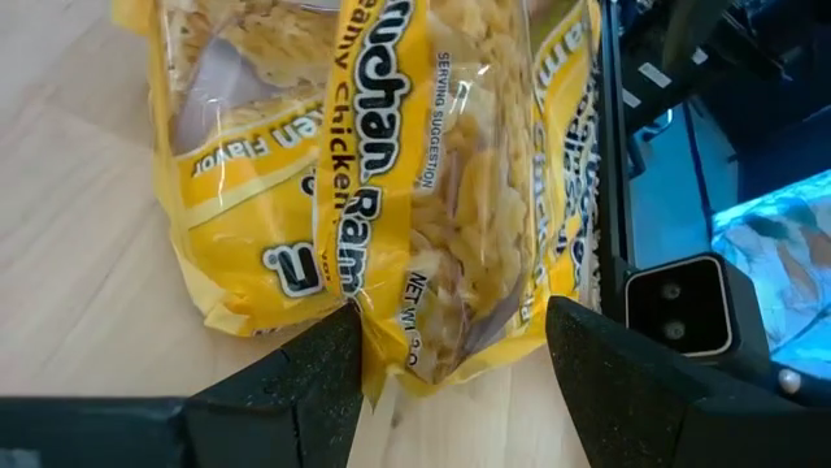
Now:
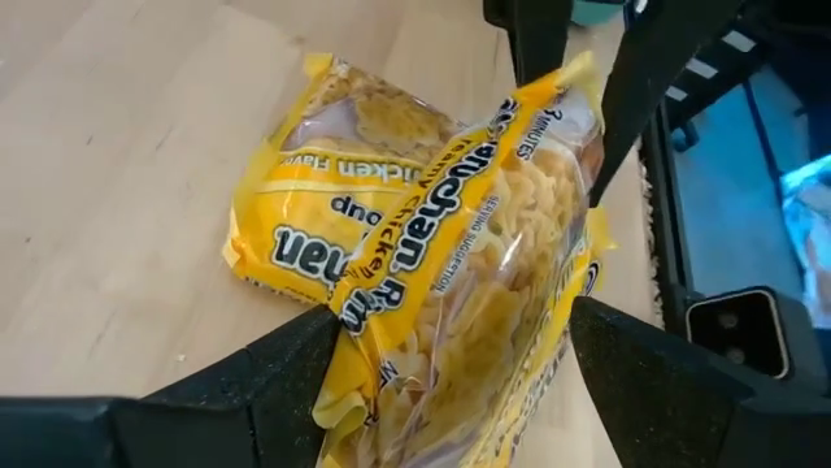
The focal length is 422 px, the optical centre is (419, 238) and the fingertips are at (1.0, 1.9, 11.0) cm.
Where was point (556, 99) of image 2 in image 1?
out of view
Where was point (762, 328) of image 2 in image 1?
[707, 298]
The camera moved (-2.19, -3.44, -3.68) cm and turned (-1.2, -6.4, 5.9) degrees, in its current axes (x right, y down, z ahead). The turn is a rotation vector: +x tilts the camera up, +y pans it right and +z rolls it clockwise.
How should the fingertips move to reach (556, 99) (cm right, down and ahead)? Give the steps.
Same point in image 1: out of view, so can't triangulate
Depth by eye ≈ 12.3 cm
Right of the camera = (x - centre x) × depth / focal length = (556 - 419) × 12.3 / 422 = 4.0 cm
Down from the camera = (y - centre y) × depth / focal length = (99 - 238) × 12.3 / 422 = -4.1 cm
Offset = (right, down, depth) - fingertips = (4.0, -4.1, 12.3) - (1.0, 1.9, 11.0) = (3.0, -6.0, 1.3) cm
Would the fingertips close on that exact spot? no
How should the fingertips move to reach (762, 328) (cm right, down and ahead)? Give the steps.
Same point in image 1: (707, 298)
Lens distortion: small
With the camera's turn undone = (707, 298) rotated by (1.2, 6.4, -5.9) degrees = (786, 259)
Parallax in y = 259 - 328 = -69 px
Pixels from centre = 259 - 238 = 21 px
Depth = (focal length × move down - pixels from centre × move ahead) / parallax = (422 × (-3.44) - 21 × (-3.68)) / (-69) = (-1451.68 - (-77.28)) / (-69) = -1374.4 / (-69) = 19.9 cm
Right of the camera ≈ 16.4 cm
Down from the camera ≈ 4.3 cm
Offset = (right, down, depth) - fingertips = (16.4, 4.3, 19.9) - (1.0, 1.9, 11.0) = (15.4, 2.4, 8.9) cm
Would the fingertips close on that exact spot? no
